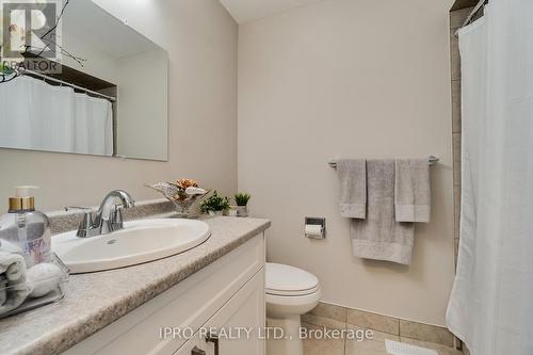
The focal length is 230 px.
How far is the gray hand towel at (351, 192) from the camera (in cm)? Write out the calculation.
Endpoints: (351, 158), (351, 218)
Actual size ≈ 38.7 cm
Apparent size = 218 − 158 = 60 px
Distance = focal length × actual size / apparent size = 230 × 38.7 / 60 = 148.3 cm
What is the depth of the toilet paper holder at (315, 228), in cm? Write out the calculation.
Endpoints: (315, 217), (315, 239)
Actual size ≈ 15.5 cm
Apparent size = 239 − 217 = 22 px
Distance = focal length × actual size / apparent size = 230 × 15.5 / 22 = 162.0 cm
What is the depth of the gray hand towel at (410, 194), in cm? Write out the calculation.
Endpoints: (412, 158), (412, 222)
Actual size ≈ 37.9 cm
Apparent size = 222 − 158 = 64 px
Distance = focal length × actual size / apparent size = 230 × 37.9 / 64 = 136.2 cm
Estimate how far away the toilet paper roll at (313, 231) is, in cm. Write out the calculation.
Endpoints: (304, 231), (323, 231)
Actual size ≈ 13.2 cm
Apparent size = 323 − 304 = 19 px
Distance = focal length × actual size / apparent size = 230 × 13.2 / 19 = 159.8 cm
